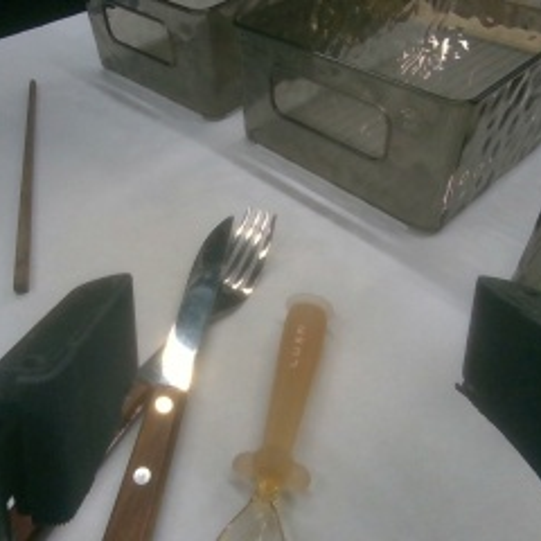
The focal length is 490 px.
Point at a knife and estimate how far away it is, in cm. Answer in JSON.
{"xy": [131, 519], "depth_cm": 16.2}
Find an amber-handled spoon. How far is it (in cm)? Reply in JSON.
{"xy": [269, 467], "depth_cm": 17.0}
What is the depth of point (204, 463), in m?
0.184
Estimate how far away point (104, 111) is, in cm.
37.2
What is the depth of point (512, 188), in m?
0.284
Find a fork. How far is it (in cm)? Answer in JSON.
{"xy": [251, 237], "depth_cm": 25.7}
